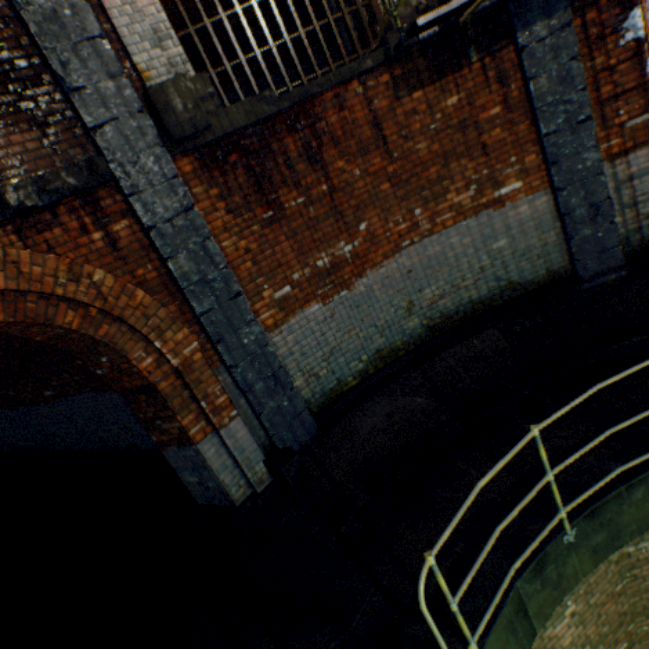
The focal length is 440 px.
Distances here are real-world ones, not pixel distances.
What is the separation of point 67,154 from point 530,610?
6.49m

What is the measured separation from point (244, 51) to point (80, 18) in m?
11.2

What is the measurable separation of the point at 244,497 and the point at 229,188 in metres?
4.16

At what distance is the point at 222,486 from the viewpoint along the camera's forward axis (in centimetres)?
590

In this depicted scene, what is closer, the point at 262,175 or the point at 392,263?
the point at 262,175

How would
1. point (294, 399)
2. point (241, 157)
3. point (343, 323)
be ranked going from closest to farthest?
point (241, 157) < point (294, 399) < point (343, 323)

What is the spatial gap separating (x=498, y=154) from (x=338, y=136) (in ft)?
7.85

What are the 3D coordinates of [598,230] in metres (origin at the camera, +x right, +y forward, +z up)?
(4.11, 6.67, 1.40)

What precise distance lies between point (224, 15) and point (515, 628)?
9.74m

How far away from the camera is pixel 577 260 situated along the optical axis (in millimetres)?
6879

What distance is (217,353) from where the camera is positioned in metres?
5.76

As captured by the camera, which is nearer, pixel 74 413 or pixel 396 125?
pixel 396 125

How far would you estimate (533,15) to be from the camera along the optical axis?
5.81m

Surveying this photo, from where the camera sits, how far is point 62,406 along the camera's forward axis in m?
8.69

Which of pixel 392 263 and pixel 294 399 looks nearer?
pixel 294 399

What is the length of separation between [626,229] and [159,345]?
6.94 m

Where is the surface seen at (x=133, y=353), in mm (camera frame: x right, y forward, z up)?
(-2235, 5187, -347)

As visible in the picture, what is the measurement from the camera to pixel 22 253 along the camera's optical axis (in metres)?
4.39

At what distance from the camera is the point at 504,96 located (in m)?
6.33

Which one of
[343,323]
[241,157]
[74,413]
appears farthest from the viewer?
[74,413]

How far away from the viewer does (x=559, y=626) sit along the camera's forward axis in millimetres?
4664

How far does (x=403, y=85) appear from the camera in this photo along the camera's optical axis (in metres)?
6.24

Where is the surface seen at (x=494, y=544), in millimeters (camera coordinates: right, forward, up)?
(1661, 4228, -2153)
